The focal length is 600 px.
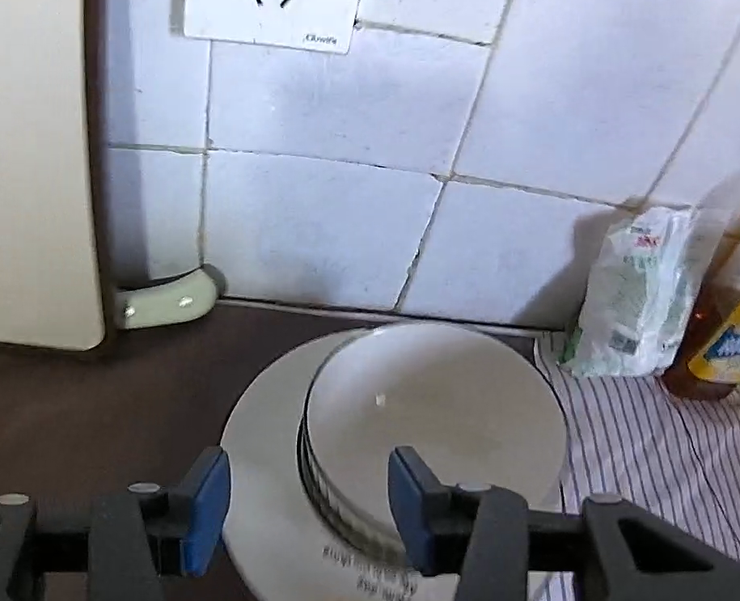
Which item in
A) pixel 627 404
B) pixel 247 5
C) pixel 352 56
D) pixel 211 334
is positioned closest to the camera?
pixel 247 5

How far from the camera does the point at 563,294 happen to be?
46.5 cm

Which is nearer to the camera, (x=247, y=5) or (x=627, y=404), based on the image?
(x=247, y=5)

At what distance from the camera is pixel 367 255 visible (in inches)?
16.72

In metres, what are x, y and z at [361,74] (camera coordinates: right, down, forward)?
(-0.003, -0.125, 0.319)

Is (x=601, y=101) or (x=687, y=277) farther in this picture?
(x=687, y=277)

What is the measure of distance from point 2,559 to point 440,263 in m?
0.388

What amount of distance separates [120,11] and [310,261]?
0.704 ft

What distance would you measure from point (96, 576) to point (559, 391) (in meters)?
0.407

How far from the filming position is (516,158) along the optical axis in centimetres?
37.1

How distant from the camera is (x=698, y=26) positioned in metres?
0.293

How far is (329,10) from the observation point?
0.939ft

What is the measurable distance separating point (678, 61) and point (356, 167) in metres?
0.216

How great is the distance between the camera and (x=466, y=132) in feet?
1.158

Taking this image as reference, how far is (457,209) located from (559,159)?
3.03 inches

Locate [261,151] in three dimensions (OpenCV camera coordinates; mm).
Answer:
(-64, -90, 354)

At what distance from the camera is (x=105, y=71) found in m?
0.268

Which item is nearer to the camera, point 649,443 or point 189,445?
point 189,445

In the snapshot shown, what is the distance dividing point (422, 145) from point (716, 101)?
0.202 meters

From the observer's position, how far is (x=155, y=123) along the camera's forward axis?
1.079ft

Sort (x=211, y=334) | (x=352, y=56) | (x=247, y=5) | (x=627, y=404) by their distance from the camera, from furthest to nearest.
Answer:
(x=627, y=404) → (x=211, y=334) → (x=352, y=56) → (x=247, y=5)

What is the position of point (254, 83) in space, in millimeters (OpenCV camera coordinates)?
(-62, -122, 318)

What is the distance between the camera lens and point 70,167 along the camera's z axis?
288mm
